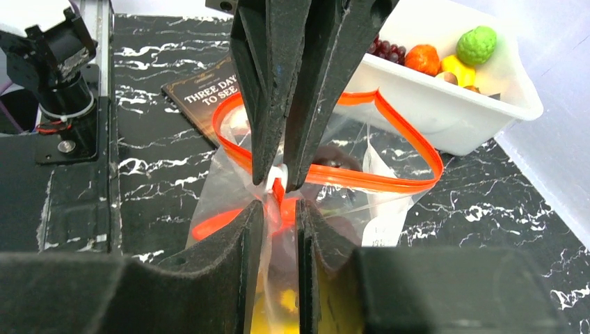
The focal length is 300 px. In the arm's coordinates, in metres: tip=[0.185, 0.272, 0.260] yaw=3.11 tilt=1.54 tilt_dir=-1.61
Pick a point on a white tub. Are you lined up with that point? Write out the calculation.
White tub: at (458, 117)
Spot straight below the gripper: (278, 204)
Gap right in the picture ≈ 0.315 m
Gap up in the picture ≈ 0.282 m
Picture right, in the arm's axes = (cos(yaw), sin(yaw)) = (cos(3.11), sin(3.11)) = (-1.000, 0.032)
Picture up, in the arm's axes = (-sin(yaw), cos(yaw)) = (-0.032, -1.000)
Move = gap right * picture right + gap up * picture up = 0.315 * (-1.000, 0.032) + 0.282 * (-0.032, -1.000) = (-0.324, -0.272) m
Target = tip + move = (0.185, 0.272) + (-0.324, -0.272) = (-0.139, 0.000) m
Length of the move = sqrt((-0.324)^2 + (-0.272)^2) = 0.423 m
Lined up (within 0.02 m)? 0.423 >= 0.02, so no
